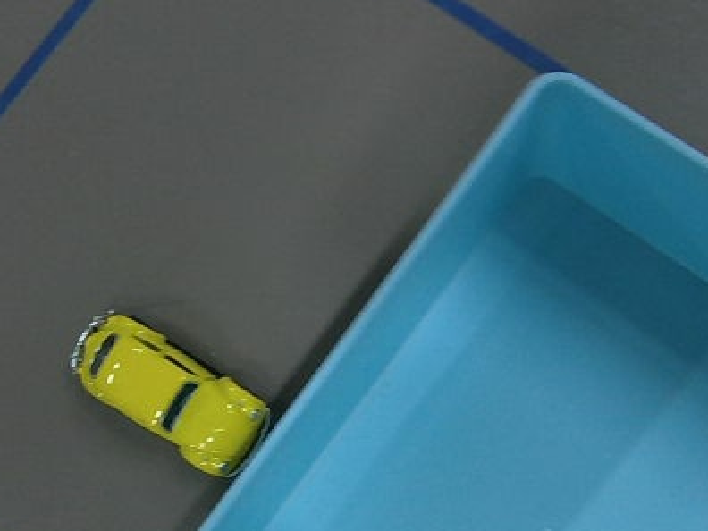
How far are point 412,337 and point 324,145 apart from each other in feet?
0.377

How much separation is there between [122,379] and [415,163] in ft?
0.615

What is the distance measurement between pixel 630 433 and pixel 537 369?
51 millimetres

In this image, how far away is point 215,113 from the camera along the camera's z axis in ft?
1.500

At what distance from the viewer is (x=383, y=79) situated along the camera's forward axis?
451 millimetres

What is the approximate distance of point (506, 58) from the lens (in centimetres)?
44.6

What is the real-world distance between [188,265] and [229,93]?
0.098 m

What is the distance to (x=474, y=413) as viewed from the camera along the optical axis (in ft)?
1.324

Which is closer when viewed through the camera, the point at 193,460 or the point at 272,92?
the point at 193,460

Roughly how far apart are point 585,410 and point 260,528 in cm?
16.6

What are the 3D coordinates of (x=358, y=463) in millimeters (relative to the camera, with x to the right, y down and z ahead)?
(2, 98, 403)

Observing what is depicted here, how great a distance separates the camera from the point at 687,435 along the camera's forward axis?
0.393m

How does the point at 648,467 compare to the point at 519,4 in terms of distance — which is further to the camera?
the point at 519,4

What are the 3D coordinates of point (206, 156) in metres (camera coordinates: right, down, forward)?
(-0.081, -0.060, 0.453)

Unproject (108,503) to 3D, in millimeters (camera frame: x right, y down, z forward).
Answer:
(-130, 126, 422)

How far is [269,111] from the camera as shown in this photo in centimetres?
45.4

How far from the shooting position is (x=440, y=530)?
39.5cm

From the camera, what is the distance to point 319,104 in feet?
1.482

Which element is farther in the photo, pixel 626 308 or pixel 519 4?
pixel 519 4

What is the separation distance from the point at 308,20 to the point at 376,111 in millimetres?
66

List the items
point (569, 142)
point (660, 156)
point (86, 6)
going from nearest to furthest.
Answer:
point (660, 156) < point (569, 142) < point (86, 6)

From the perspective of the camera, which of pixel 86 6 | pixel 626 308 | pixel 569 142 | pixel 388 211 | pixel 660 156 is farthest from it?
pixel 86 6

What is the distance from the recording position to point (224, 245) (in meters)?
0.442
